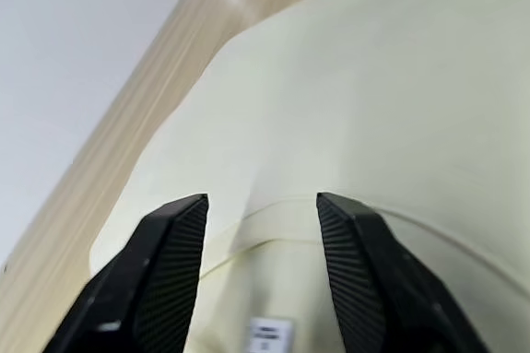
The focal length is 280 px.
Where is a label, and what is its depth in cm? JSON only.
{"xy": [268, 338], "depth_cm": 9.9}
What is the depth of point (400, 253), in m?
0.06
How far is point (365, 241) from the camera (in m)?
0.06
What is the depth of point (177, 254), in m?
0.07
